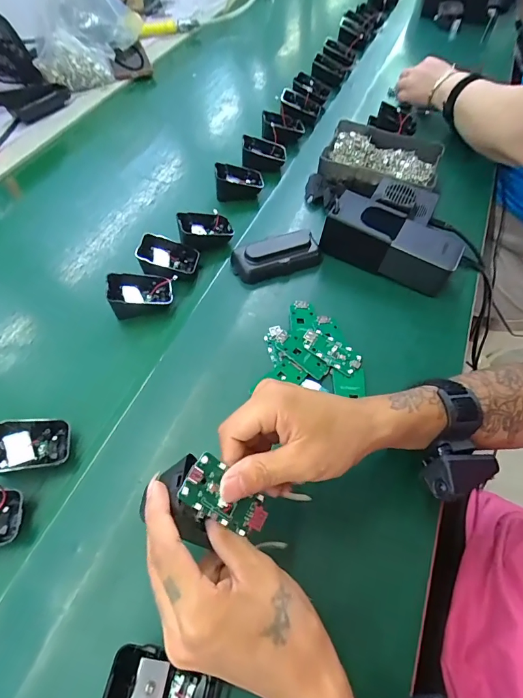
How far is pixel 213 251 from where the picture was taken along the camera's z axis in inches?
19.58

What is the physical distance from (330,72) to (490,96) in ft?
1.043

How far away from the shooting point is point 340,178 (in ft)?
1.768

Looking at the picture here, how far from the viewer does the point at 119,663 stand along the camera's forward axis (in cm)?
24.1

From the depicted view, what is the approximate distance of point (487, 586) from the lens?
0.368 m

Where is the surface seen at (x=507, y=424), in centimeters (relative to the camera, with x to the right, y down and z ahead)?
(20.9, 6.4, 32.7)

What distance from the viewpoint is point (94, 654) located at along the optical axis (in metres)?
0.309

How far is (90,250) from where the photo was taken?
50.6cm

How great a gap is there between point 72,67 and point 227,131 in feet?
1.022

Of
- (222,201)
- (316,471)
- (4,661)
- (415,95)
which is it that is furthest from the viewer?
(415,95)

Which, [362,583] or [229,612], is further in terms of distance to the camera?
[362,583]

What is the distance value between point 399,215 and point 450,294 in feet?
0.378

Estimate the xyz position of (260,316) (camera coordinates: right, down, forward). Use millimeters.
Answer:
(-1, -39, 451)

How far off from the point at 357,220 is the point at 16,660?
0.509 metres

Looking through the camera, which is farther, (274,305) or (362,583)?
(274,305)

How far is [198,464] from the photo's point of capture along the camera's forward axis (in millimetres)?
242

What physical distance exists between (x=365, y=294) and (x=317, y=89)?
0.475 meters

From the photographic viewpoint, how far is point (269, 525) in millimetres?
337

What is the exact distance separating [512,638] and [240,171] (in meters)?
0.607

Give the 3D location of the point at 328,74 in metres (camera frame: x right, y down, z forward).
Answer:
(0.129, -0.530, 0.742)

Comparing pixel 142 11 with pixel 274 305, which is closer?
pixel 274 305

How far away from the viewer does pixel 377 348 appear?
1.388 ft

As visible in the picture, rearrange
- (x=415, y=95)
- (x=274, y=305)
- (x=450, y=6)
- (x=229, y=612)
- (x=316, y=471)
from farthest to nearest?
(x=450, y=6)
(x=415, y=95)
(x=274, y=305)
(x=316, y=471)
(x=229, y=612)
